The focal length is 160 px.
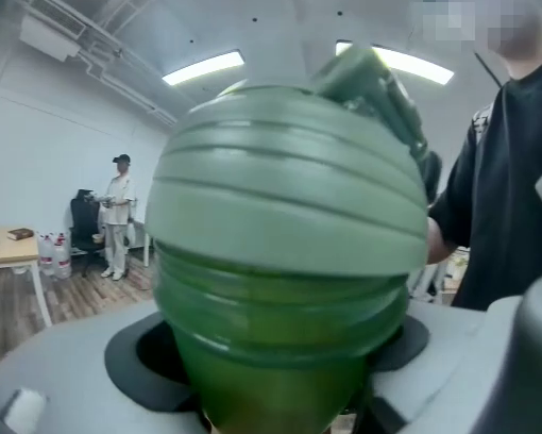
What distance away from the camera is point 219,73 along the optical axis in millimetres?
2418

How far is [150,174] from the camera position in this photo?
2973 mm

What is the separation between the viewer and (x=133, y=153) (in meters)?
2.48

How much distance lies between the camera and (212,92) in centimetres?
297.0

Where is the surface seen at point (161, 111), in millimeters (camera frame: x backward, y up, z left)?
(-2277, 1918, 2016)

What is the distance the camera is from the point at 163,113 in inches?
92.62

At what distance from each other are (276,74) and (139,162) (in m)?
3.15

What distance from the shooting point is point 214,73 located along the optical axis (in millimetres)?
2410

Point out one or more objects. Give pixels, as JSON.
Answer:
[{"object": "green travel cup", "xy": [277, 404]}]

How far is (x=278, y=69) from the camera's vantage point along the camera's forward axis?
222.2 cm

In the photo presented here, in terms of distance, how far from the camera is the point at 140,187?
280.7cm

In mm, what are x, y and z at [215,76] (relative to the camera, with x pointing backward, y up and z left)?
(-2471, 2785, 1127)
